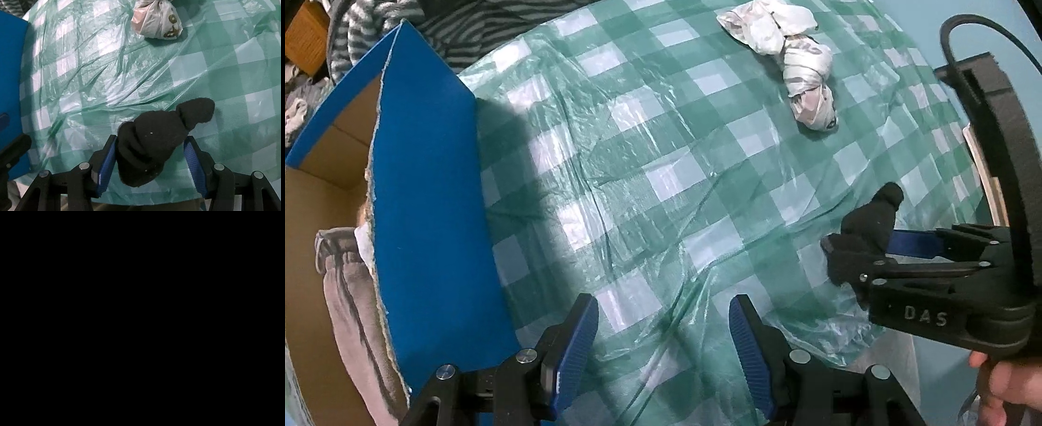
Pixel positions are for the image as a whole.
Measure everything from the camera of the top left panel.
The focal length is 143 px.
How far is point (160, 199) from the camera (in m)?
0.133
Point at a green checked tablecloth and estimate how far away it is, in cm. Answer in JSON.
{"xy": [202, 68], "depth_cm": 12.5}
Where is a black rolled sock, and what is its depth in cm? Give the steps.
Pixel: (156, 138)
Edge pixels: (139, 115), (175, 148)
Apparent size = sqrt((175 - 139)^2 + (148 - 115)^2) = 49 px
True size ≈ 3.6 cm
Depth = focal length * true size / apparent size = 143 * 3.6 / 49 = 10.5 cm
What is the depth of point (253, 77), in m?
0.113
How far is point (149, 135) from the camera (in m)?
0.097
